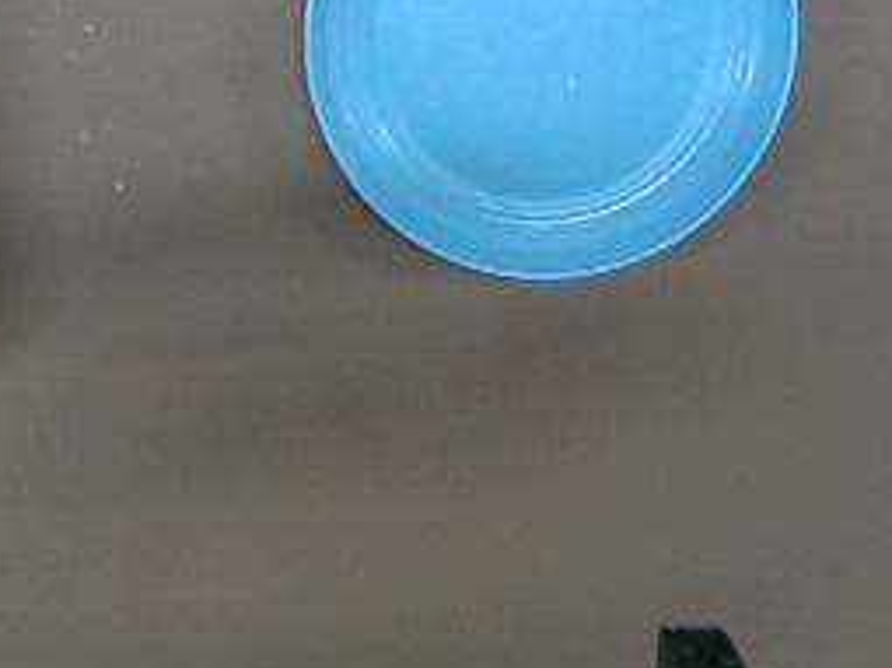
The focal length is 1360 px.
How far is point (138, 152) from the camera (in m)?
0.578
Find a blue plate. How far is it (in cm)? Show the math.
Position in the image: (550, 8)
Edges: (306, 33), (795, 33)
Span in pixels = 795 − 306 = 489 px
True span ≈ 19.9 cm
Depth = focal length × true span ÷ span in pixels = 1360 × 19.9 ÷ 489 = 55.3 cm
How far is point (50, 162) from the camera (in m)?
0.579
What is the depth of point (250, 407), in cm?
60.1
